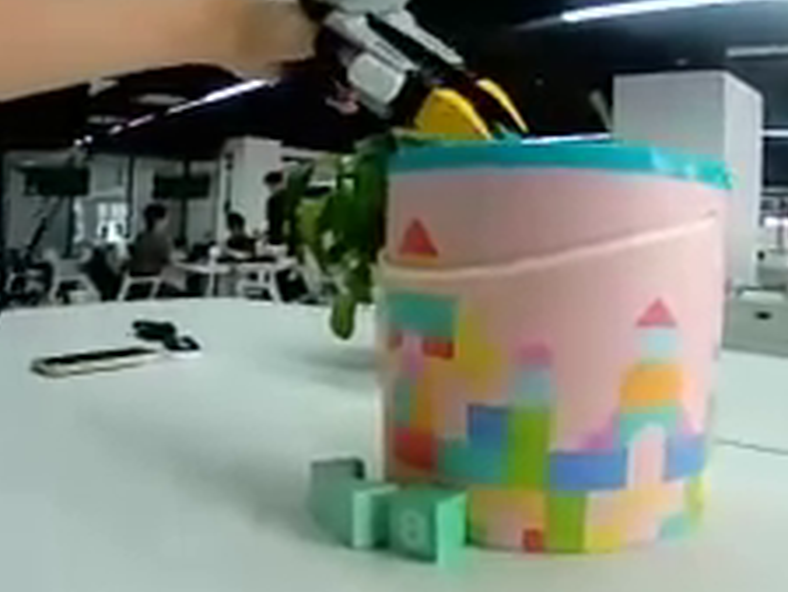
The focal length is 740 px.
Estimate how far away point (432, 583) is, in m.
0.322
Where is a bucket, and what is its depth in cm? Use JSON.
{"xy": [551, 303], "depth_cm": 34.5}
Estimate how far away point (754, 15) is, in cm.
434.5
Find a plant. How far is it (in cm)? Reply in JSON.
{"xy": [334, 222], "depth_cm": 84.5}
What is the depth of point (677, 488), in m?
0.380
